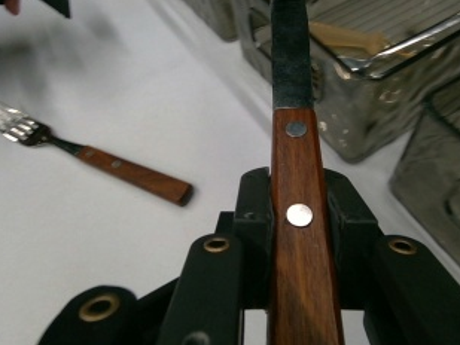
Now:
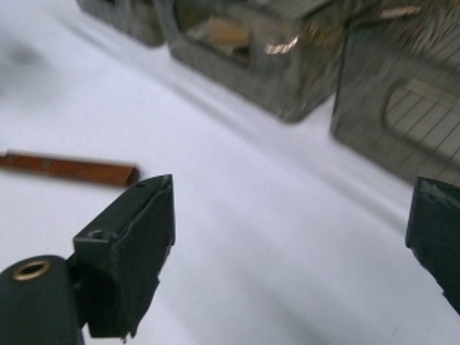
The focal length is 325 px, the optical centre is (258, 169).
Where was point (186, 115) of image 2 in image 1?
[247, 131]
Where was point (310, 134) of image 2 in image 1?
[369, 178]
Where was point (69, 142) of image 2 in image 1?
[138, 140]
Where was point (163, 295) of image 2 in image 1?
hidden
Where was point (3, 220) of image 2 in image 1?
[79, 211]
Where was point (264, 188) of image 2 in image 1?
hidden
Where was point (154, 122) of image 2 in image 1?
[215, 133]
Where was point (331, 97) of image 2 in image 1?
[401, 136]
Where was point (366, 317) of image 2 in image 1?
out of view
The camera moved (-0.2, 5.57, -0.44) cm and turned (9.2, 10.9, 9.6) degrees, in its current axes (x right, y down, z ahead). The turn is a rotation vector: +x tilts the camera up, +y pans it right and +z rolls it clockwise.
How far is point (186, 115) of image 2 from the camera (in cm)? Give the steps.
In image 1: (247, 131)
Lens distortion: small
With the camera's turn undone = (247, 131) rotated by (-9.2, -10.9, -9.6) degrees = (182, 191)
Disparity in y = 191 - 115 = 76 px
Pixels from centre = 191 - 169 = 22 px
Depth = (focal length · move down - pixels from centre · move ahead) / disparity = (325 · 5.57 - 22 · (-0.44)) / 76 = (1810.25 - (-9.68)) / 76 = 1819.93 / 76 = 23.9 cm
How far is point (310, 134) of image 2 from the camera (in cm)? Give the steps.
In image 1: (369, 178)
Lens distortion: small
With the camera's turn undone = (369, 178) rotated by (-9.2, -10.9, -9.6) degrees = (309, 216)
Disparity in y = 216 - 134 = 82 px
Pixels from centre = 216 - 169 = 47 px
Depth = (focal length · move down - pixels from centre · move ahead) / disparity = (325 · 5.57 - 47 · (-0.44)) / 82 = (1810.25 - (-20.68)) / 82 = 1830.93 / 82 = 22.3 cm
